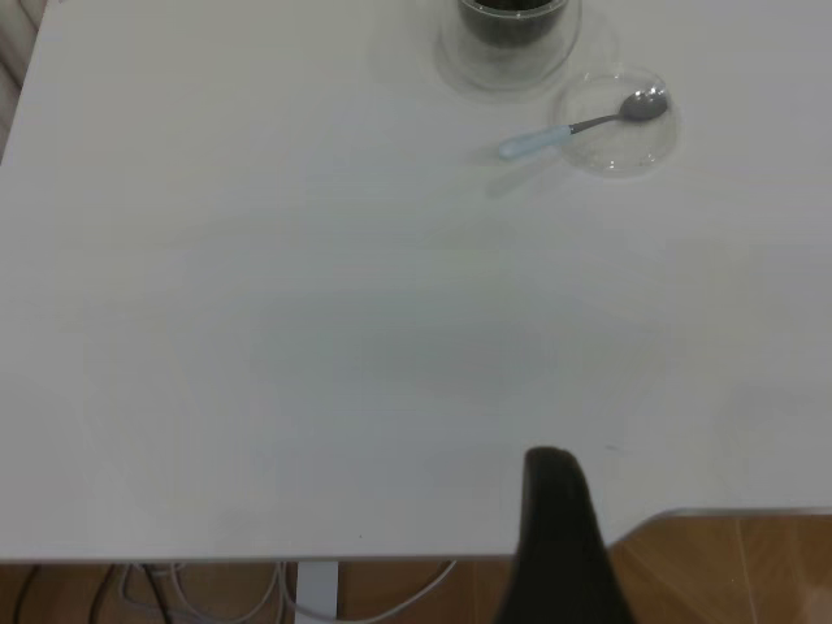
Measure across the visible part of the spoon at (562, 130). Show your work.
Actual size ≈ 12.8 cm
Endpoints: (499, 150), (667, 98)
Apparent size = sqrt((667 - 499)^2 + (150 - 98)^2) = 176 px
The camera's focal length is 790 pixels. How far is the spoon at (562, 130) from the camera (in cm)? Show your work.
Depth = focal length * actual size / apparent size = 790 * 12.8 / 176 = 57.5 cm
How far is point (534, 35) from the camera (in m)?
0.546
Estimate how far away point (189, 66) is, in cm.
61.5
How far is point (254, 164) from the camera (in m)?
0.575
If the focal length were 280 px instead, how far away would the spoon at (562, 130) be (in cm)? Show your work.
Depth = focal length * actual size / apparent size = 280 * 12.8 / 176 = 20.4 cm
